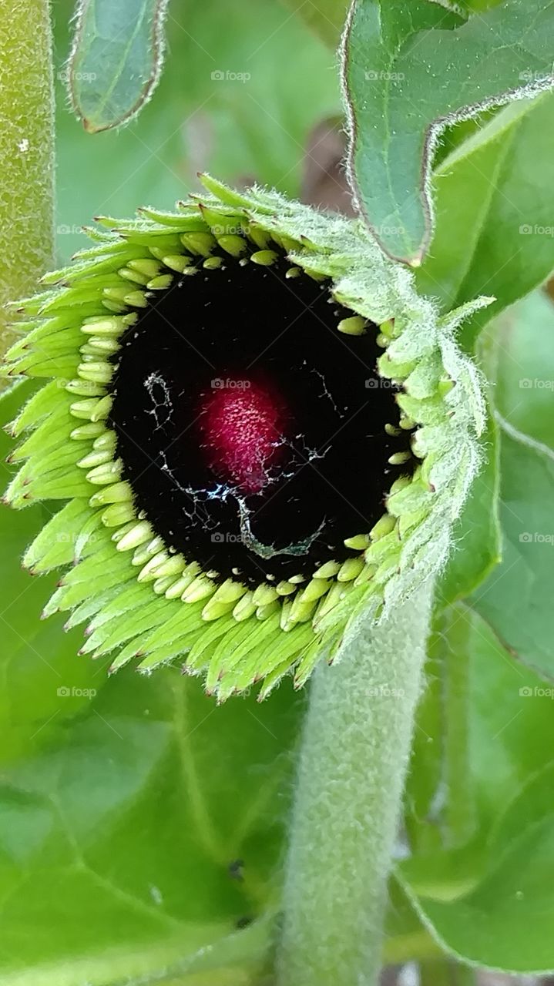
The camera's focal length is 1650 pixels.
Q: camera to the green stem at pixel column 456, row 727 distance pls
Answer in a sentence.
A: The depth of the green stem at pixel column 456, row 727 is 16.6cm.
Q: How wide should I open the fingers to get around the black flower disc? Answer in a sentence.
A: In reality, the black flower disc is 2.4cm wide.
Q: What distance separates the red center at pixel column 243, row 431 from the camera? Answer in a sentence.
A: The distance from the camera to the red center at pixel column 243, row 431 is 12.4cm.
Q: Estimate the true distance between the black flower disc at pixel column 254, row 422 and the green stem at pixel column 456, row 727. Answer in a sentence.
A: The distance separating the black flower disc at pixel column 254, row 422 and the green stem at pixel column 456, row 727 is roughly 5.6cm.
